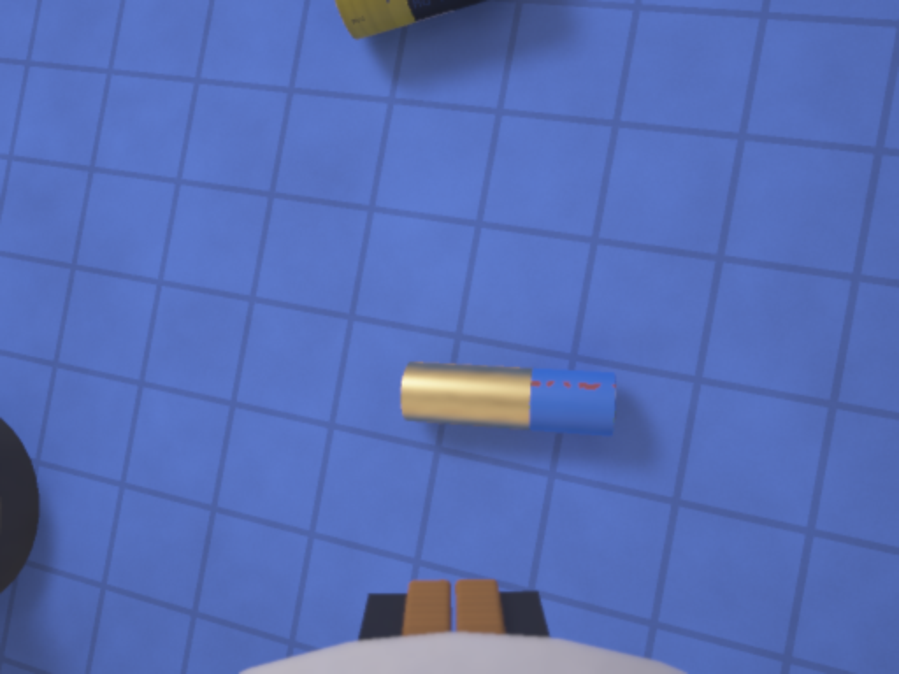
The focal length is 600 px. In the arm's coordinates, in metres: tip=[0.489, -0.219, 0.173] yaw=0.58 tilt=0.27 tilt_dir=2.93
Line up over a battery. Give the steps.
Battery: at (510, 397)
Spot straight below the gripper: (511, 491)
Offset right in the picture ~ 0.002 m
Offset up in the picture ~ 0.034 m
Picture right, in the arm's axes = (cos(yaw), sin(yaw)) = (cos(0.58), sin(0.58)) = (0.836, 0.548)
Picture up, in the arm's axes = (-sin(yaw), cos(yaw)) = (-0.548, 0.836)
Move = offset right * picture right + offset up * picture up = 0.002 * (0.836, 0.548) + 0.034 * (-0.548, 0.836) = (-0.017, 0.030) m
New position = tip + move = (0.489, -0.219) + (-0.017, 0.030) = (0.472, -0.189) m
Length of the move = sqrt((-0.017)**2 + 0.030**2) = 0.034 m
Lined up to begin with (within 0.02 m)? 0.034 >= 0.02, so no
